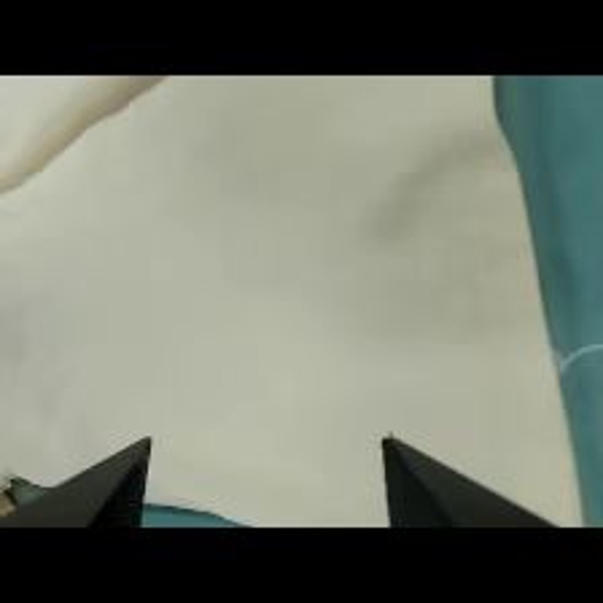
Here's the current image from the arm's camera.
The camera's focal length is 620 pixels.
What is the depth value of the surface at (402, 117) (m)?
Roughly 0.218 meters from the viewpoint.

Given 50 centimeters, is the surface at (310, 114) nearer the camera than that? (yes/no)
yes

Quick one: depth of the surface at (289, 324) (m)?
0.274 meters or so.

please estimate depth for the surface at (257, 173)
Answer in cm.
26.6 centimeters.

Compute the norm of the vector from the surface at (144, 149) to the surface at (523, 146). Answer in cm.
Best guess: 18.1 centimeters.

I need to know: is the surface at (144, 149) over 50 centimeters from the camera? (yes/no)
no

